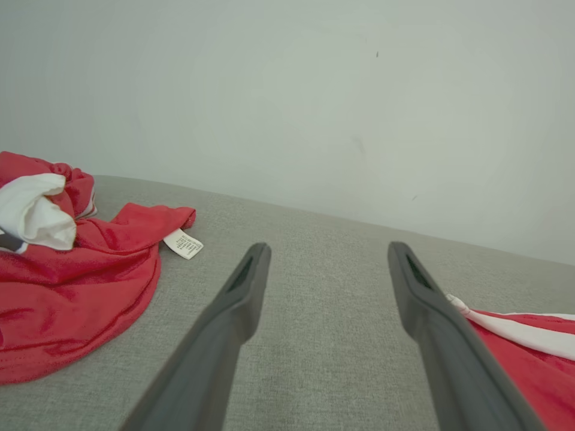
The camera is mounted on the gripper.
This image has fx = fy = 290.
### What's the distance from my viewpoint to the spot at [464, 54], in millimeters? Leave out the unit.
526

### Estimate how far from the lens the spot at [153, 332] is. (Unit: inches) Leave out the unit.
8.2

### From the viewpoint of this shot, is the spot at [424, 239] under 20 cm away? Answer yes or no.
No

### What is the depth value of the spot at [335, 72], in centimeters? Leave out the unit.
54.5

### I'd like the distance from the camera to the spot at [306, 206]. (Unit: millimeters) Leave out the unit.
651

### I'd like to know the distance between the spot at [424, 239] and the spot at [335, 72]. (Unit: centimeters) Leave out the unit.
34.5

